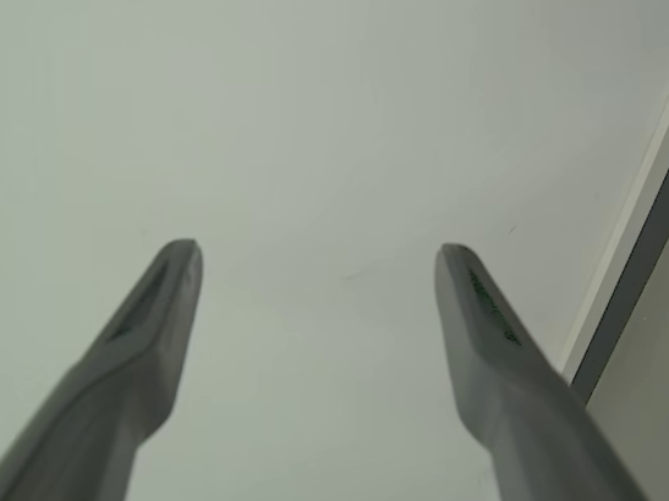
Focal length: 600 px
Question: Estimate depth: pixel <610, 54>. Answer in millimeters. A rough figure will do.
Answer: It's about 577 mm away.

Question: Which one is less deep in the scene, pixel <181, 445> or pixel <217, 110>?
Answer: Pixel <217, 110> is closest.

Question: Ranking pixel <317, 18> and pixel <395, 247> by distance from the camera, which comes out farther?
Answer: Pixel <395, 247> is further away.

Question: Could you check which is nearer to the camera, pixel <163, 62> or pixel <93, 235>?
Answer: Pixel <163, 62>.

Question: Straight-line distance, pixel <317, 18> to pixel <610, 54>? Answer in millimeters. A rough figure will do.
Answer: Around 289 mm, point to point.

